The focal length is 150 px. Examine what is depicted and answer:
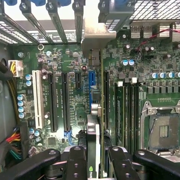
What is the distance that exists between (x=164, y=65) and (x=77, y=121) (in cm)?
16.3

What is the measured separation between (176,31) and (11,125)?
0.882 ft

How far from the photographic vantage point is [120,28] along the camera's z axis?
159mm

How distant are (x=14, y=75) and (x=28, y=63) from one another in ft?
0.107

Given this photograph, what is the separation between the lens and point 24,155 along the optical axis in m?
0.208

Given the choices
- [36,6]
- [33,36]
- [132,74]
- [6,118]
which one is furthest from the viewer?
[132,74]

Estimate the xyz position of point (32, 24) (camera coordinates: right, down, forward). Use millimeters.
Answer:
(-56, -63, 140)

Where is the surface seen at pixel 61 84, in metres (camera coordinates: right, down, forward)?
(-0.045, -0.008, 0.227)

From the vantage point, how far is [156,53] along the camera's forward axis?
0.232m

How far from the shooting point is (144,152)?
10.1cm

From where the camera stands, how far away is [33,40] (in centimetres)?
19.6

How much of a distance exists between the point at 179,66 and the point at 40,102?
0.731 feet

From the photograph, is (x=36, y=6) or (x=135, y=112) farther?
(x=135, y=112)

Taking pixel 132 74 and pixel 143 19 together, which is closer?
pixel 143 19

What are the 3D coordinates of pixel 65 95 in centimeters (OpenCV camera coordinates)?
(-3.8, 0.8, 22.6)

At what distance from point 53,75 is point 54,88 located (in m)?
0.022

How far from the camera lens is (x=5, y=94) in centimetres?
20.3

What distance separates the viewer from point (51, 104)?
0.226 meters

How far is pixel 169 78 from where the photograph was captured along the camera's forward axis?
23.6 centimetres

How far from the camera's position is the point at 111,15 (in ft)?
0.404

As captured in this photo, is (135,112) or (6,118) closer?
(6,118)

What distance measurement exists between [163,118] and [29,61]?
228mm

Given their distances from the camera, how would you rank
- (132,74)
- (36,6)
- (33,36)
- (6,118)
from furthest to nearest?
(132,74) > (6,118) > (33,36) > (36,6)
